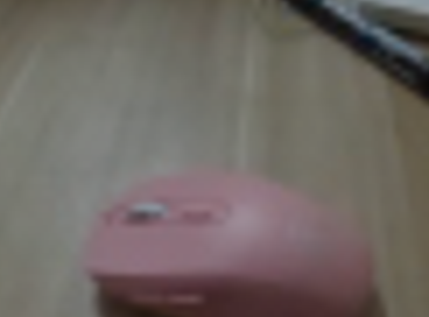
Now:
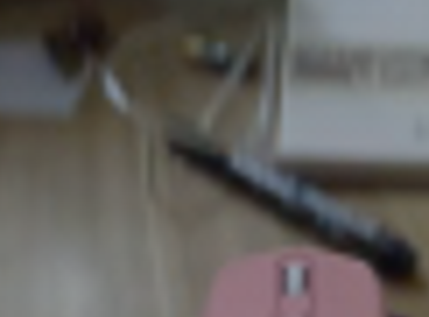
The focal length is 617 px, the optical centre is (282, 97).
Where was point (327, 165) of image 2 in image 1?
[395, 13]
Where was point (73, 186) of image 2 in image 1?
[197, 8]
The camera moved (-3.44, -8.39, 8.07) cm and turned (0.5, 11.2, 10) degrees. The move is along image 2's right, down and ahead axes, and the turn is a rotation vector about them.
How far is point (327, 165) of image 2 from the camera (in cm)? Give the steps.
Same point in image 1: (395, 13)
Lens distortion: small
Without the rotation = (395, 13) rotated by (-0.5, -11.2, -10) degrees = (258, 12)
Disparity in y = 12 − 165 = -153 px
Pixels from centre = 12 − 97 = -85 px
Depth = (focal length × move down − pixels from centre × move ahead) ÷ disparity = (617 × (-8.39) − (-85) × 8.07) ÷ (-153) = (-5176.63 − (-685.95)) ÷ (-153) = -4490.68 ÷ (-153) = 29.4 cm
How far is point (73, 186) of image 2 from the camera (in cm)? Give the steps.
Same point in image 1: (197, 8)
Lens distortion: too large to triangulate
Depth by eye ≈ 30.5 cm
